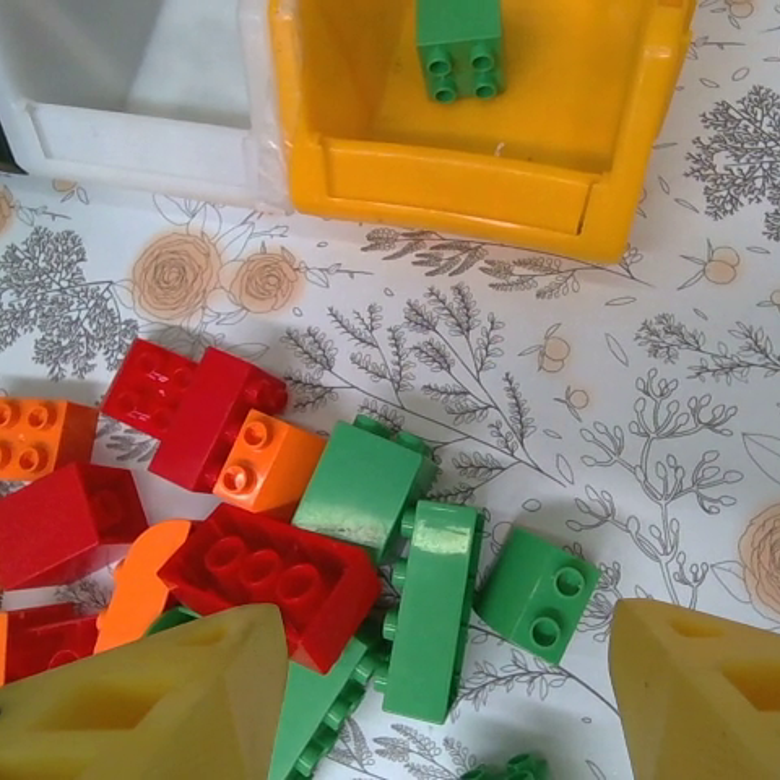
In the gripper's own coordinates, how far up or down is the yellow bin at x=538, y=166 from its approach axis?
Up by 0.050 meters
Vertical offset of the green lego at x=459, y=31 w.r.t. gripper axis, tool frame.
Up by 0.093 meters
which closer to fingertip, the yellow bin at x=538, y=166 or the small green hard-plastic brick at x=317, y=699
The small green hard-plastic brick
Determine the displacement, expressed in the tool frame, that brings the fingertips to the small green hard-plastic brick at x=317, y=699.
Left by 0.038 meters, down by 0.094 meters, forward by 0.064 meters
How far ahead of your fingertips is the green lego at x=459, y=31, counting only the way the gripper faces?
0.192 meters
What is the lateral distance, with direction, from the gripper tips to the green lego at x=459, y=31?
Right by 0.007 meters
